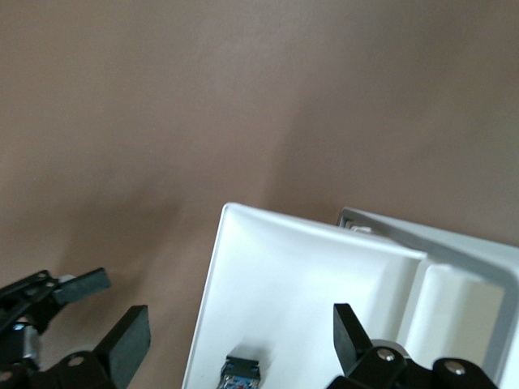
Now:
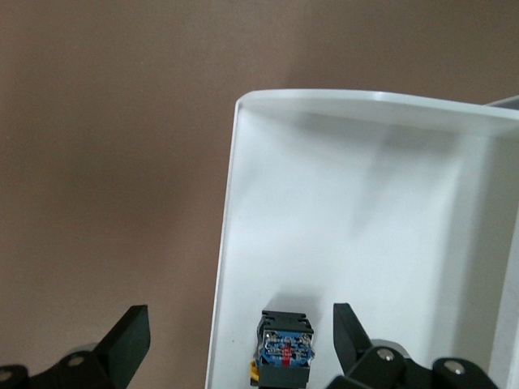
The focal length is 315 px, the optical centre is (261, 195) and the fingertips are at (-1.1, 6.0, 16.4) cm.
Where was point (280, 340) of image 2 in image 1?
[236, 383]
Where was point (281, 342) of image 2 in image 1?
[236, 384]
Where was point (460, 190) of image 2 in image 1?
[385, 280]
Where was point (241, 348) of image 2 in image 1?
[207, 383]
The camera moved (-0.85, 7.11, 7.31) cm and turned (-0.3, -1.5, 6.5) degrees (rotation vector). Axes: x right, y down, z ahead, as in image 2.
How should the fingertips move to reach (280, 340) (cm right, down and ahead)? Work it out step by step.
Same point in image 1: (236, 383)
Lens distortion: small
Corrected for the turn = (236, 383) rotated by (0.3, 1.5, -6.5) degrees = (266, 382)
Parallax in y = 382 - 340 = 42 px
Pixels from centre = 382 - 195 = 187 px
Depth = (focal length * move down - pixels from centre * move ahead) / parallax = (315 * 7.11 - 187 * 7.31) / 42 = (2239.65 - 1366.97) / 42 = 872.68 / 42 = 20.8 cm
Right of the camera = (x - centre x) * depth / focal length = (280 - 261) * 20.8 / 315 = 1.3 cm
Down from the camera = (y - centre y) * depth / focal length = (340 - 195) * 20.8 / 315 = 9.6 cm
Offset = (right, down, depth) - fingertips = (1.3, 9.6, 20.8) - (-1.1, 6.0, 16.4) = (2.4, 3.6, 4.4) cm
Would the fingertips close on that exact spot? no
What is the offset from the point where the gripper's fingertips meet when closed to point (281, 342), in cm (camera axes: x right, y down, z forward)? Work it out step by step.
Same point in image 1: (236, 384)
Lens distortion: small
Corrected for the turn = (236, 384) rotated by (0.3, 1.5, -6.5) degrees = (266, 383)
Parallax in y = 383 - 342 = 41 px
Pixels from centre = 383 - 195 = 188 px
Depth = (focal length * move down - pixels from centre * move ahead) / parallax = (315 * 7.11 - 188 * 7.31) / 41 = (2239.65 - 1374.28) / 41 = 865.37 / 41 = 21.1 cm
Right of the camera = (x - centre x) * depth / focal length = (281 - 261) * 21.1 / 315 = 1.3 cm
Down from the camera = (y - centre y) * depth / focal length = (342 - 195) * 21.1 / 315 = 9.8 cm
Offset = (right, down, depth) - fingertips = (1.3, 9.8, 21.1) - (-1.1, 6.0, 16.4) = (2.4, 3.8, 4.7) cm
Would the fingertips close on that exact spot? no
